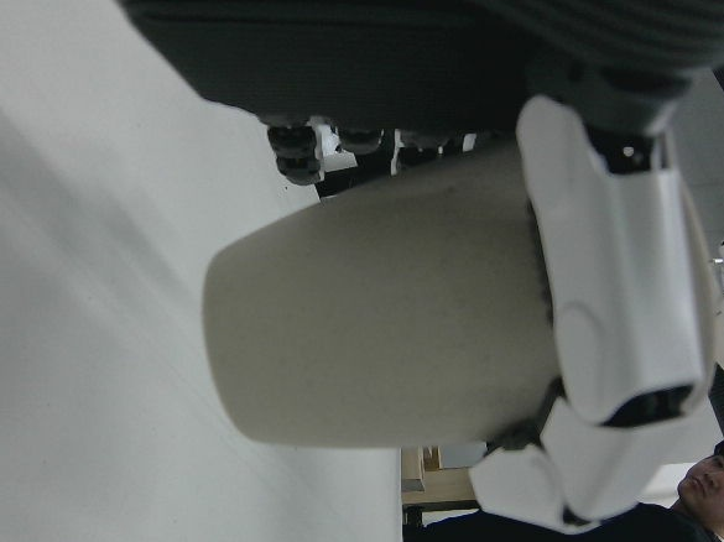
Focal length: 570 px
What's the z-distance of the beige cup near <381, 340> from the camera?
4.3 in or so.
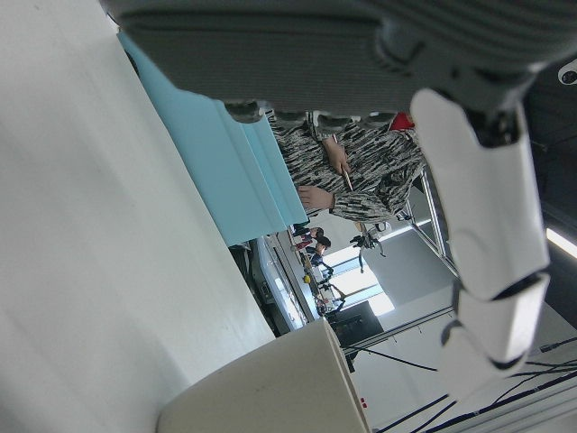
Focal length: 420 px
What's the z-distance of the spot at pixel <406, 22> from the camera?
2.4 in or so.
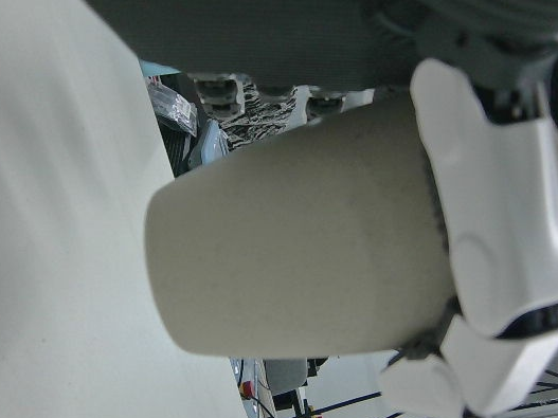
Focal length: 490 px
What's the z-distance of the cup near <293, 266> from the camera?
4.3 in or so.
